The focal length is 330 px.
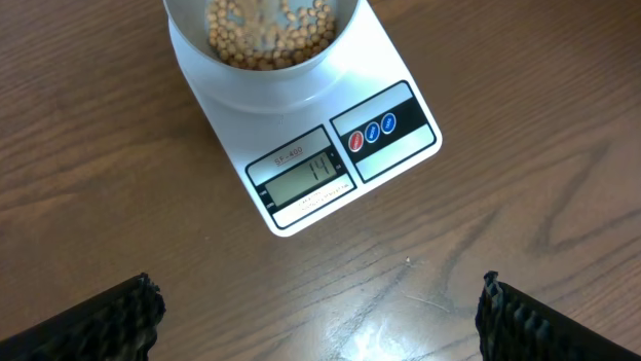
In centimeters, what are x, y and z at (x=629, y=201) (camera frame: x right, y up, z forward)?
(25.6, -1.7, 27.3)

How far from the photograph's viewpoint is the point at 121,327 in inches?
3.12

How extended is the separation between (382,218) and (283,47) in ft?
0.482

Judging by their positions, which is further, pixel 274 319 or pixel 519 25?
pixel 519 25

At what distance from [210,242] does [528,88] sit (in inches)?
11.48

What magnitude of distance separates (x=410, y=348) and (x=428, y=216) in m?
0.104

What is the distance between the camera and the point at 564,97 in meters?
0.279

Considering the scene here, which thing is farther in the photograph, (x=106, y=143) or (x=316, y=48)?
(x=106, y=143)

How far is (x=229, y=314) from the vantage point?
25.8cm

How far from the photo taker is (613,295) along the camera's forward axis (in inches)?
10.46

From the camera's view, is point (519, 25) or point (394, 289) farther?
point (519, 25)

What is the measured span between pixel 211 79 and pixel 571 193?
0.968ft

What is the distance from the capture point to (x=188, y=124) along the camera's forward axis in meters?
0.270

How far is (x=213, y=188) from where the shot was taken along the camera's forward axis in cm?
26.6

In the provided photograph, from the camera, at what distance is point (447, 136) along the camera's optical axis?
274 millimetres

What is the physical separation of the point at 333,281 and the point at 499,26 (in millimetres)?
256

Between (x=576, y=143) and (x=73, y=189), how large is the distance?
41.3 centimetres

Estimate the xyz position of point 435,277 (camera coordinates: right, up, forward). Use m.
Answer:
(0.091, -0.077, 0.264)

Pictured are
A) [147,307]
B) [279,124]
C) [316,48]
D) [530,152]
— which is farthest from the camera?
[530,152]

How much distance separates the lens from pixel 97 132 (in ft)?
0.880

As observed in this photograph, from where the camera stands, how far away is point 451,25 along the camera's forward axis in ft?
0.925

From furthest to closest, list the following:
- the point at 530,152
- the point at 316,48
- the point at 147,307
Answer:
1. the point at 530,152
2. the point at 316,48
3. the point at 147,307

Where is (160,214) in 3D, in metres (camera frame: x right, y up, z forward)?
(-0.127, -0.027, 0.264)
